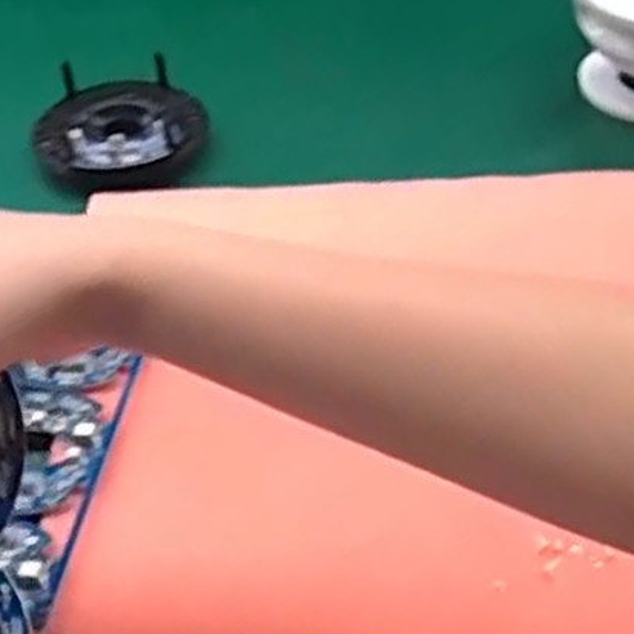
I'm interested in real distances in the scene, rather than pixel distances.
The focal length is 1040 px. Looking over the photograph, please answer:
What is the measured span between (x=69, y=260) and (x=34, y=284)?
0.011 meters

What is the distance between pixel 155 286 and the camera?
277 mm

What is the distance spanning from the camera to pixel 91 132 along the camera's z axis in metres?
0.630

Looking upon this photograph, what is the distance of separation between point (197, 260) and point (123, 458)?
7.76 inches

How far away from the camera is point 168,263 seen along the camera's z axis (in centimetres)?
27.6

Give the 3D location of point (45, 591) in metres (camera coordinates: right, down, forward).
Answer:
(-0.106, 0.108, 0.407)

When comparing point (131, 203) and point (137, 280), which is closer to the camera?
point (137, 280)

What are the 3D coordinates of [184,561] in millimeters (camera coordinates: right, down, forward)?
(-54, 100, 426)

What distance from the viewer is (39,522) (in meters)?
0.438

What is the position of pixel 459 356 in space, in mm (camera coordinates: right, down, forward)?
(37, 10, 267)

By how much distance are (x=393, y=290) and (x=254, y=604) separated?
19.2 cm

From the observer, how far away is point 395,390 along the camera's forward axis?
276mm

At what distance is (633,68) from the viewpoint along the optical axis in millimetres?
644

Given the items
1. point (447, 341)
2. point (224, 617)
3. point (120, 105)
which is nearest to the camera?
point (447, 341)

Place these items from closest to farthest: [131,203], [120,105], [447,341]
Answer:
[447,341] → [131,203] → [120,105]

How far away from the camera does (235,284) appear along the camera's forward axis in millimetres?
274

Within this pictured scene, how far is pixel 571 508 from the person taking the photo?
0.905ft

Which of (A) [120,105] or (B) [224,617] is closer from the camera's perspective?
(B) [224,617]

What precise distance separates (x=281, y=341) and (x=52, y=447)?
0.747 feet

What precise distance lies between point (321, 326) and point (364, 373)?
17mm

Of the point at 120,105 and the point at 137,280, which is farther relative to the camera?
the point at 120,105

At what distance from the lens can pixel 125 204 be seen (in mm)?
585
